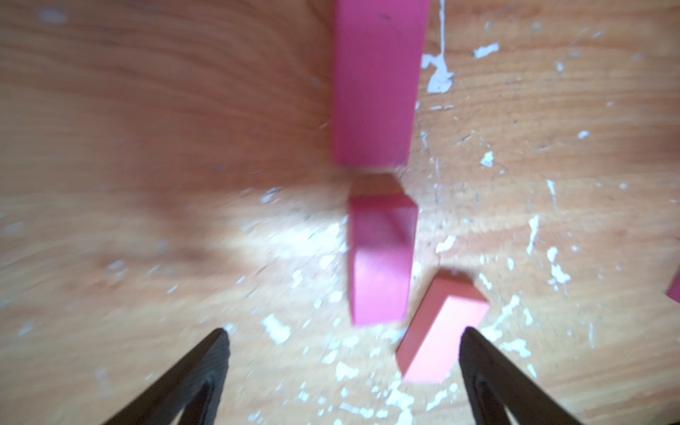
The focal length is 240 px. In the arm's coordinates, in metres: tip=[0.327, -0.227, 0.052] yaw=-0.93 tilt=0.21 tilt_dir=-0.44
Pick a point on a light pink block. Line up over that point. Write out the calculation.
Light pink block: pixel (454, 307)
Where the gripper would land: (332, 285)
Error right in the image ≈ 0.061 m
Error up in the image ≈ -0.010 m
Image right, in the arm's axes = (cos(yaw), sin(yaw)) = (cos(-0.93), sin(-0.93)) = (0.598, -0.802)
Image up, in the arm's axes = (-sin(yaw), cos(yaw)) = (0.802, 0.598)
Move = error right * image right + error up * image up = 0.061 * (0.598, -0.802) + (-0.010) * (0.802, 0.598) = (0.028, -0.055) m
Target = tip + move = (0.327, -0.227) + (0.028, -0.055) = (0.355, -0.282) m
Length of the move = sqrt(0.028^2 + (-0.055)^2) = 0.062 m
Lined up to begin with (within 0.02 m)? 0.062 >= 0.02, so no
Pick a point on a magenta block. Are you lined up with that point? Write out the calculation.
Magenta block: pixel (379, 34)
Where the gripper would land: (332, 285)
Error right in the image ≈ 0.014 m
Error up in the image ≈ 0.101 m
Image right, in the arm's axes = (cos(yaw), sin(yaw)) = (cos(-0.93), sin(-0.93)) = (0.598, -0.802)
Image up, in the arm's axes = (-sin(yaw), cos(yaw)) = (0.802, 0.598)
Move = error right * image right + error up * image up = 0.014 * (0.598, -0.802) + 0.101 * (0.802, 0.598) = (0.089, 0.049) m
Target = tip + move = (0.327, -0.227) + (0.089, 0.049) = (0.416, -0.178) m
Length of the move = sqrt(0.089^2 + 0.049^2) = 0.102 m
Lined up (within 0.02 m)? 0.102 >= 0.02, so no
